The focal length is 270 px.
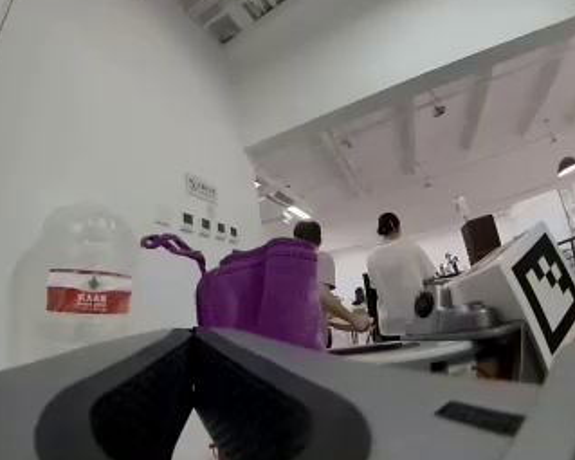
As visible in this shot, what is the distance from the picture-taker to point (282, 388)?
0.07m

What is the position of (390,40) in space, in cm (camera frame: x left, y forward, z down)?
(-75.9, 159.2, -118.5)

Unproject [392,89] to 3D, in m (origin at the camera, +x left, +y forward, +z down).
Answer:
(-0.701, 1.623, -0.840)

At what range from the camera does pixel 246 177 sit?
6.096 ft

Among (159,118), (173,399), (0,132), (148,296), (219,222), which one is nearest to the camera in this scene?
(173,399)

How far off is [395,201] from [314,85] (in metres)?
4.74

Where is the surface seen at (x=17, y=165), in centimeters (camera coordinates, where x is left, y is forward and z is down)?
(75.3, 50.1, -16.5)

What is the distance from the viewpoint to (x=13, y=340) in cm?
45.0

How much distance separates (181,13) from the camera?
1.57 metres

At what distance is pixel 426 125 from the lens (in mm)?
3917

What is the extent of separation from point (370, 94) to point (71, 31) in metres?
1.70

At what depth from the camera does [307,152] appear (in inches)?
165.77

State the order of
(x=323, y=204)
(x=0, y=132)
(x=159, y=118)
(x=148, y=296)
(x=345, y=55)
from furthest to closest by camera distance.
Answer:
(x=323, y=204)
(x=345, y=55)
(x=159, y=118)
(x=148, y=296)
(x=0, y=132)

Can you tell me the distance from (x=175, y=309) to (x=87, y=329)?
57.2 cm

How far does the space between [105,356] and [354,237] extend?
6.30m

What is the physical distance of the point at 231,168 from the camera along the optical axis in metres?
1.69

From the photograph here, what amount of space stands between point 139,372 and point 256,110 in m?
2.12

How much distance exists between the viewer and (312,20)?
1817 millimetres

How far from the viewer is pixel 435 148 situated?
182.03 inches

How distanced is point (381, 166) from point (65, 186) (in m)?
5.07

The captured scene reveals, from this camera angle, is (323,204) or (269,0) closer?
(269,0)

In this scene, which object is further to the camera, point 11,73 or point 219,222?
point 219,222

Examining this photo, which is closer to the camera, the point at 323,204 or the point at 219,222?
the point at 219,222
